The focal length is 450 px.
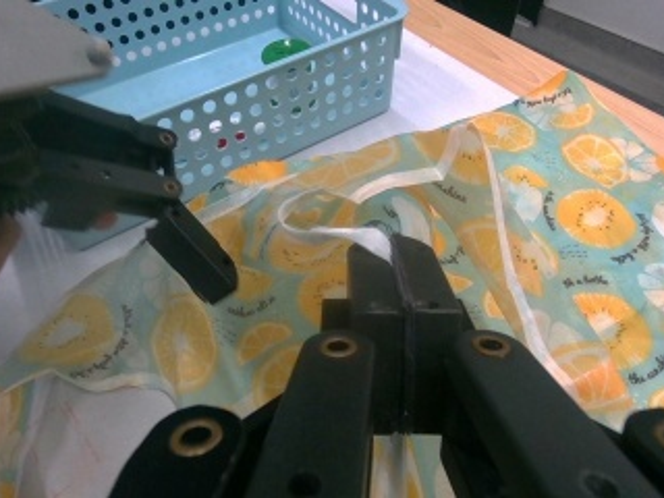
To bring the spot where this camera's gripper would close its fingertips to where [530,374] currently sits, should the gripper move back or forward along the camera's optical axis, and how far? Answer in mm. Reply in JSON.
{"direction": "back", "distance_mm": 47}

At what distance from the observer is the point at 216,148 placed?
1.013 ft

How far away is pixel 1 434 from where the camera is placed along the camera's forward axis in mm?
230

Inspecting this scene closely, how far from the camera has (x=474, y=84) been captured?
0.397m

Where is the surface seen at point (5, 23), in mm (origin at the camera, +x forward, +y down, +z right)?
(113, -55, -80)

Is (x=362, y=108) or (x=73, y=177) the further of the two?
(x=362, y=108)

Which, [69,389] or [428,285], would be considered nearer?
[428,285]

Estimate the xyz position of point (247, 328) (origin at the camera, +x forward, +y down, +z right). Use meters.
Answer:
(0.237, 0.042, -0.044)

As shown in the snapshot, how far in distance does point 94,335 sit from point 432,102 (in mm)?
307

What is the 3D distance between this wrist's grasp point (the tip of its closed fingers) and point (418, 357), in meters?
0.035

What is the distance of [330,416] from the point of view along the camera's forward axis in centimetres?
5.8

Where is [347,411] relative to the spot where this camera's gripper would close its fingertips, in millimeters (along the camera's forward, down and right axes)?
(-53, 15, -10)

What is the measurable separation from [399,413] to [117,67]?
0.455 meters

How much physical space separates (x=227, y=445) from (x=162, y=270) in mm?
215

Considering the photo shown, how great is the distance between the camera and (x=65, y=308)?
0.844 ft

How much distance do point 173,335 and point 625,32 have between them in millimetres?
1745

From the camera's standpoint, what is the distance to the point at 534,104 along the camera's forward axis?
358mm

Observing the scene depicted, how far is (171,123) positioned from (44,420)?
17.8 centimetres

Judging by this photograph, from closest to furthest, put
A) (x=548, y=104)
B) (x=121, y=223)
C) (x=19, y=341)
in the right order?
(x=19, y=341) < (x=121, y=223) < (x=548, y=104)

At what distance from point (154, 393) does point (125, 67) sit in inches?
12.90

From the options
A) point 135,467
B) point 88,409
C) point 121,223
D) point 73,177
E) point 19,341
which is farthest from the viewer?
point 121,223

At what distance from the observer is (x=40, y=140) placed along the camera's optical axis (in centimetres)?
16.3

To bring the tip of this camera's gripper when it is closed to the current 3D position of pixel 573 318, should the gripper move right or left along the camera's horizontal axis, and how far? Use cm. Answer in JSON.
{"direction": "right", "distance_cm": 12.0}

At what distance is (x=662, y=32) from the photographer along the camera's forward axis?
1335 millimetres

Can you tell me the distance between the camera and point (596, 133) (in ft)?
1.098

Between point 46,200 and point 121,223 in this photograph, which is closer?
point 46,200

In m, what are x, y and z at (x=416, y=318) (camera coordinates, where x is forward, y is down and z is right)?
(0.079, 0.012, 0.015)
